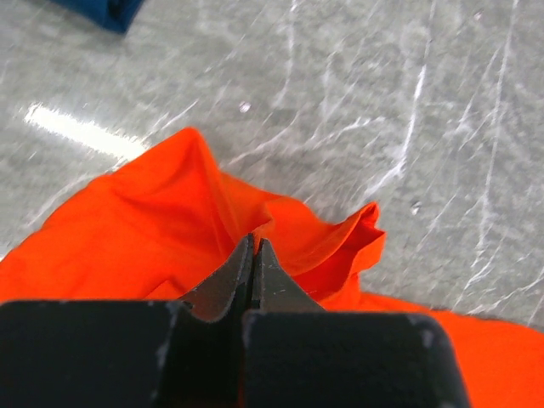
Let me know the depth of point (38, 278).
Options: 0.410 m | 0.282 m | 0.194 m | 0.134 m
0.194 m

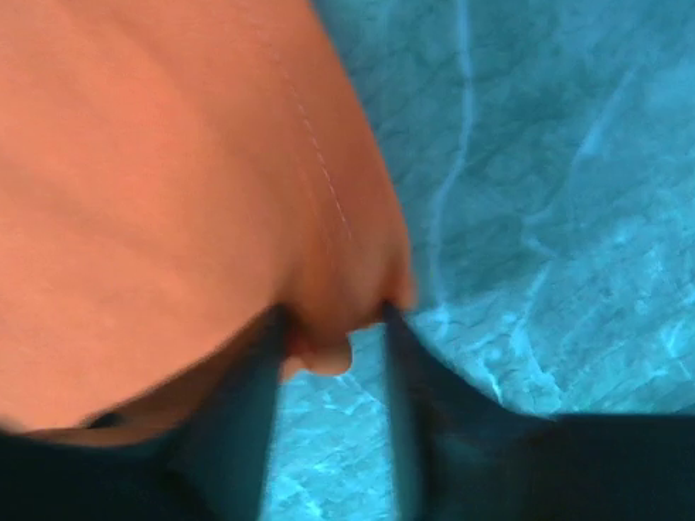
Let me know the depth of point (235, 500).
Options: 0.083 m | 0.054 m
0.083 m

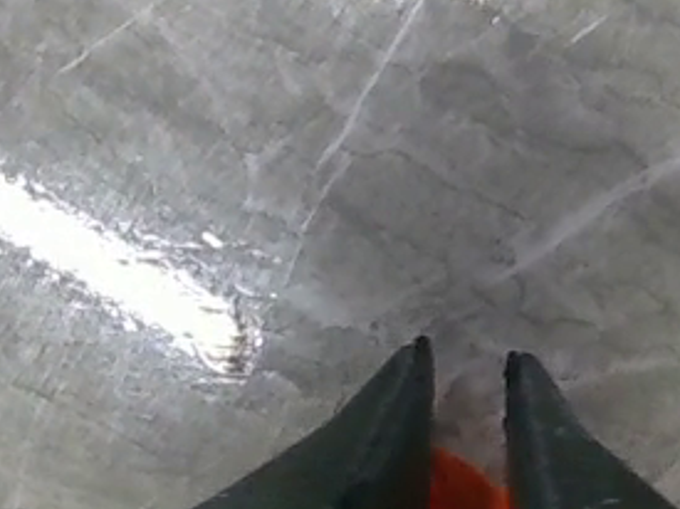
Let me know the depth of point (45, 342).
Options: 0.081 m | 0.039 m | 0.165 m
0.165 m

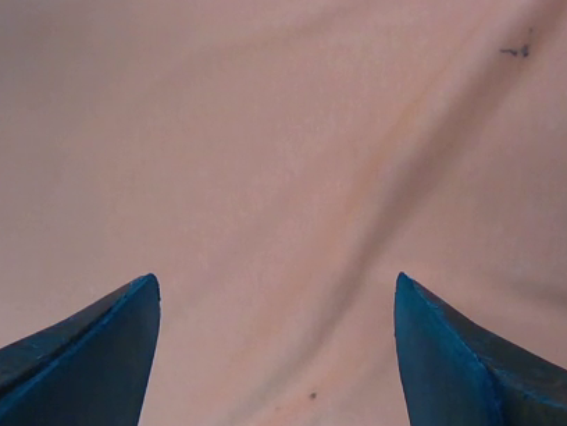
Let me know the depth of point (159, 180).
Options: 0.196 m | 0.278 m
0.278 m

